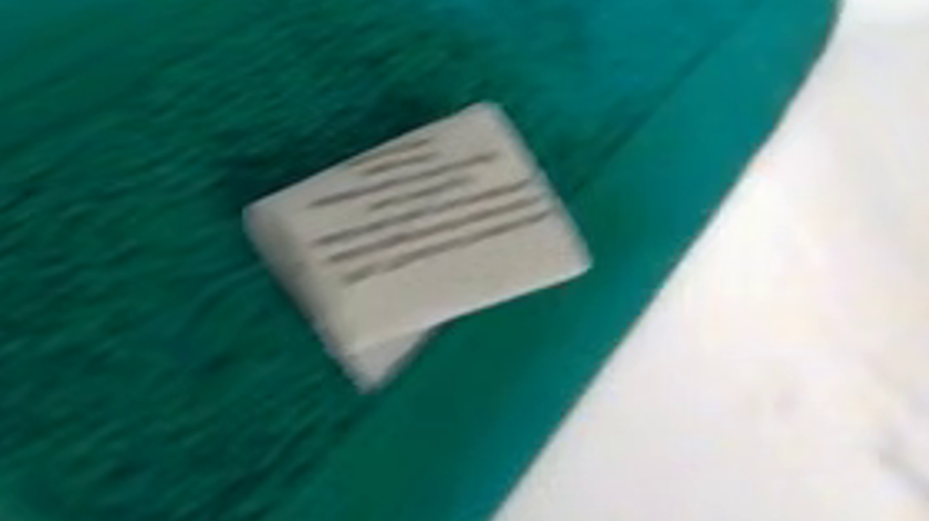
The width of the white label located at [419, 230] is 1 inch.
The distance from the camera to the towel located at [150, 97] is 6 inches.
